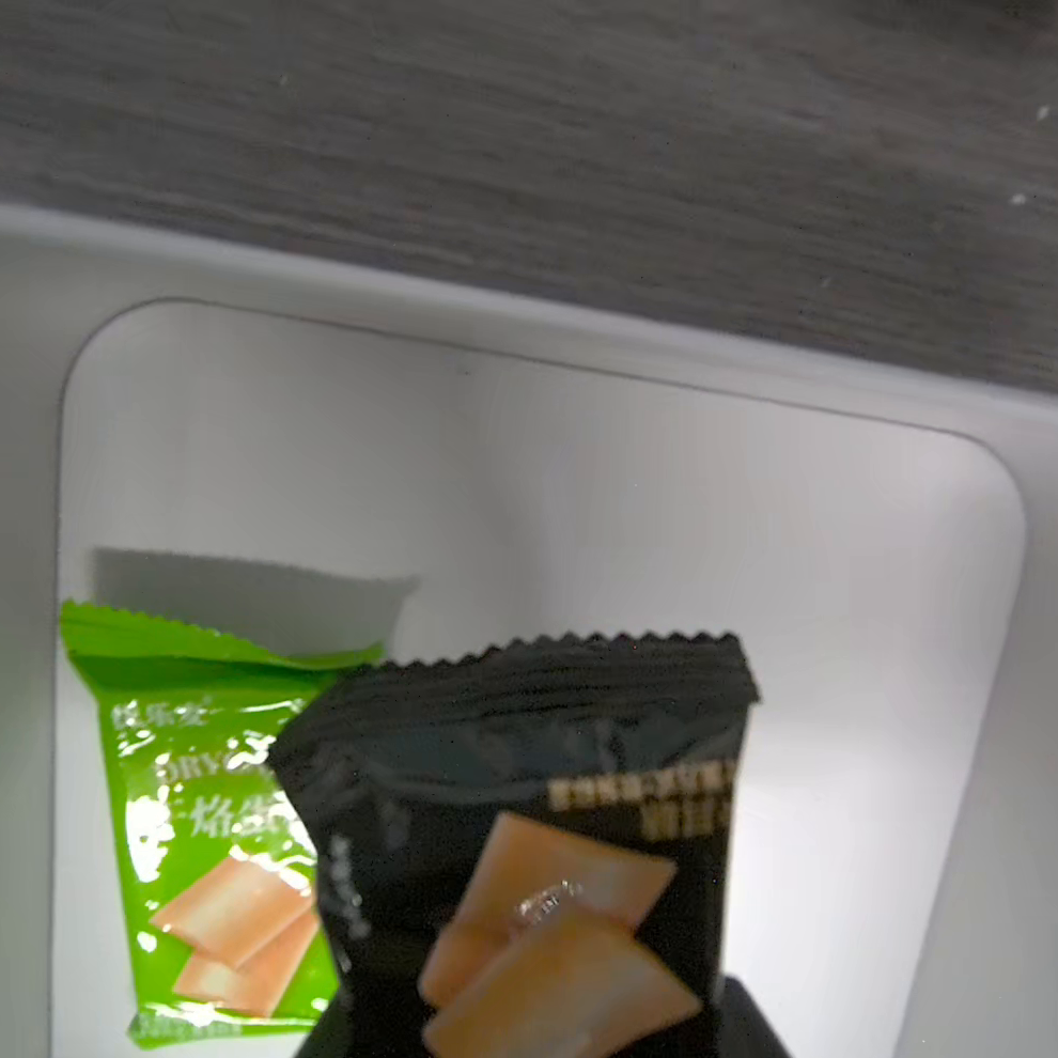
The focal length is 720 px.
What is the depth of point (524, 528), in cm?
13.1
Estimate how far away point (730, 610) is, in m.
0.140
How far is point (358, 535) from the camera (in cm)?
12.7
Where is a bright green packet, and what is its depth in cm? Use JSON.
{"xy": [198, 697], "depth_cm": 11.6}
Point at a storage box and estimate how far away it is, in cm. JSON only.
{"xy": [1031, 594], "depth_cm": 14.3}
